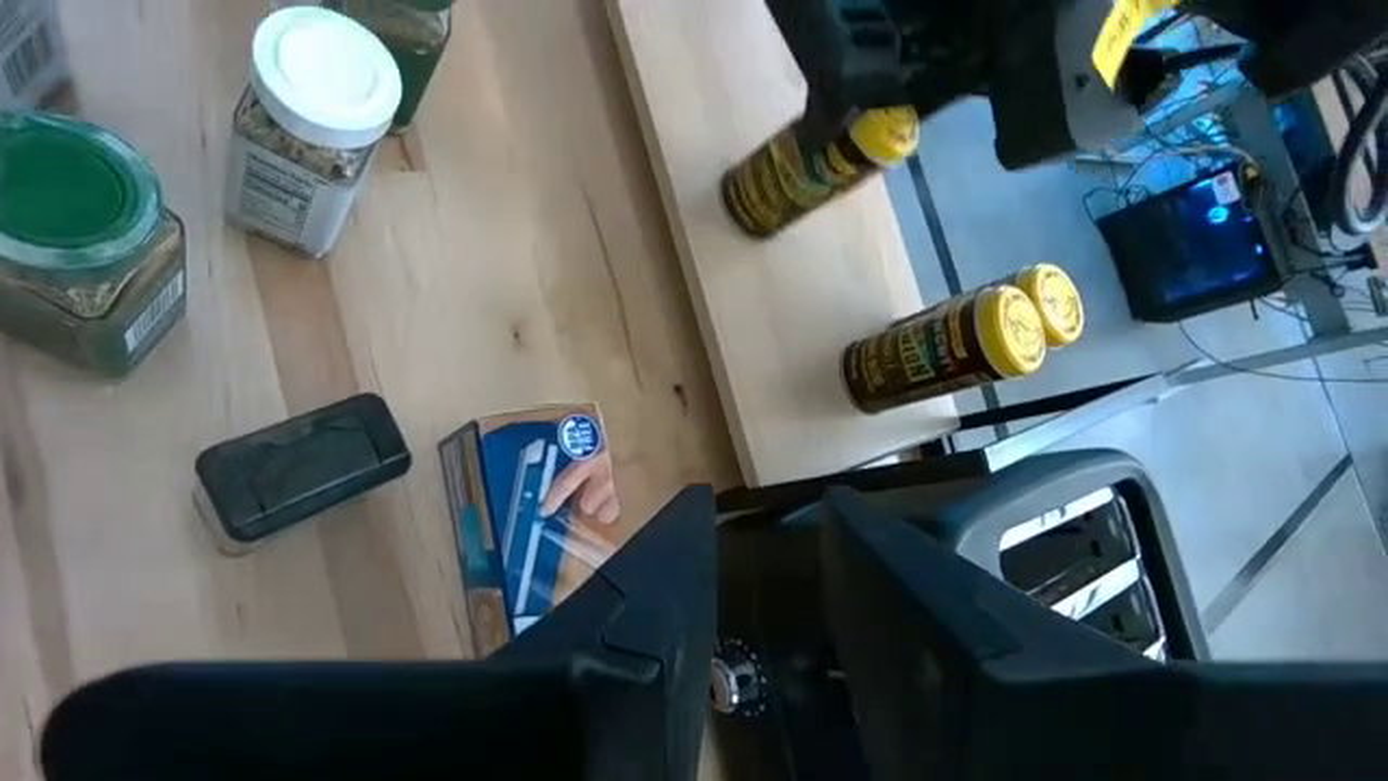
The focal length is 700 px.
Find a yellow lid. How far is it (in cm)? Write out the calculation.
Position in the image: (1009, 326)
Opposite edges: (1000, 286), (1022, 374)
Apparent size = sqrt((1022 - 1000)^2 + (374 - 286)^2) = 91 px
Actual size ≈ 4.8 cm
Depth = focal length * actual size / apparent size = 700 * 4.8 / 91 = 36.9 cm
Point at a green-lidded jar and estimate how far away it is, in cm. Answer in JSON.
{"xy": [94, 280], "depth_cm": 19.0}
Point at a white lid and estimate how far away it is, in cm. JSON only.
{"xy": [326, 72], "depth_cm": 23.0}
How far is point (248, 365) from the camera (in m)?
0.292
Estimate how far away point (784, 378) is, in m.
0.409
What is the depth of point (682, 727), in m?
0.066
